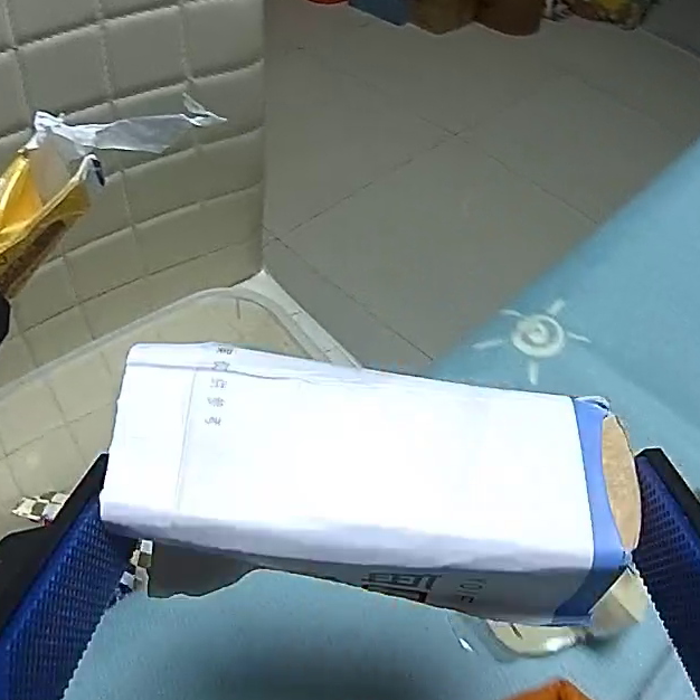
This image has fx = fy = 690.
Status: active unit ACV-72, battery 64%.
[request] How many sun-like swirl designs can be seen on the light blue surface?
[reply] Just one
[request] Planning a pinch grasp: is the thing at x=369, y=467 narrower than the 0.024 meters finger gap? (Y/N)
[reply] N.
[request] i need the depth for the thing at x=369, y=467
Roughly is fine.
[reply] About 0.10 meters.
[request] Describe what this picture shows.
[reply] A gripper with blue pads is above a light blue surface with a sun design, with a clear plastic bin, a torn yellow wrapper, a padded cream panel and a tiled floor also in view.
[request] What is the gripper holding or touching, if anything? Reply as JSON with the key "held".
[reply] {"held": "white package with a blue edge"}
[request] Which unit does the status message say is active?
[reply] The active unit is ACV-72.
